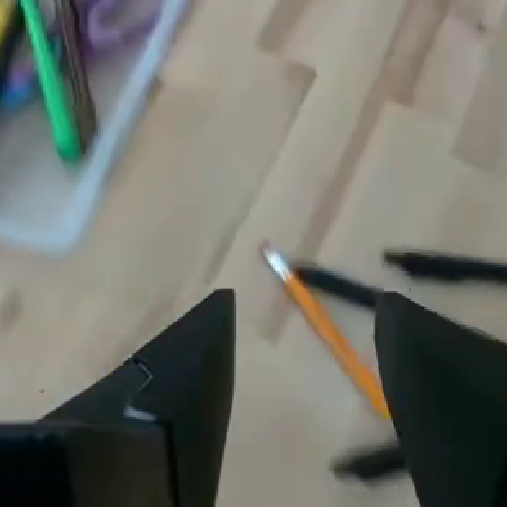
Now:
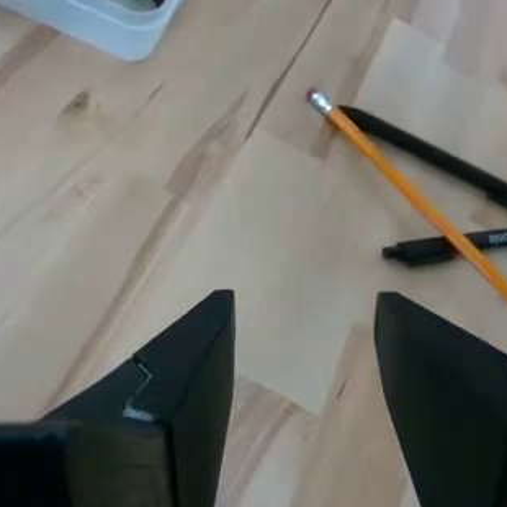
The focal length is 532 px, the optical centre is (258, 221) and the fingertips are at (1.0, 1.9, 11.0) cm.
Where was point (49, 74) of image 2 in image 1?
out of view
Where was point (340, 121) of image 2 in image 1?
[296, 290]
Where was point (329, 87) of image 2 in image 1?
[290, 236]
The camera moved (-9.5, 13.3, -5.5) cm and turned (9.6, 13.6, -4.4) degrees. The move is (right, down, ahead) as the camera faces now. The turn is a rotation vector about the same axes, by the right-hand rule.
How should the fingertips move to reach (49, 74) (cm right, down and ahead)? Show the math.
Match in image 1: out of view, so can't triangulate
Depth ~ 27.5 cm
Right of the camera = (x - centre x) * depth / focal length = (49 - 258) * 27.5 / 532 = -10.8 cm
Down from the camera = (y - centre y) * depth / focal length = (74 - 221) * 27.5 / 532 = -7.6 cm
From the fingertips = (right, down, depth) - fingertips = (-10.8, -7.6, 27.5) - (1.0, 1.9, 11.0) = (-11.8, -9.5, 16.5) cm
Between the fingers? no
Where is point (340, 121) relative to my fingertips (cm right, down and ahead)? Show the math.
Match in image 1: (296, 290)
Lens distortion: small
With the camera's turn undone = (296, 290) rotated by (-9.6, -13.6, 4.4) degrees = (158, 383)
Disparity in y = 383 - 121 = 262 px
Pixels from centre = 383 - 221 = 162 px
Depth = (focal length * move down - pixels from centre * move ahead) / disparity = (532 * 13.3 - 162 * (-5.5)) / 262 = (7075.6 - (-891)) / 262 = 7966.6 / 262 = 30.4 cm
Right of the camera = (x - centre x) * depth / focal length = (340 - 258) * 30.4 / 532 = 4.7 cm
Down from the camera = (y - centre y) * depth / focal length = (121 - 221) * 30.4 / 532 = -5.7 cm
From the fingertips = (right, down, depth) - fingertips = (4.7, -5.7, 30.4) - (1.0, 1.9, 11.0) = (3.7, -7.6, 19.4) cm
Between the fingers? no
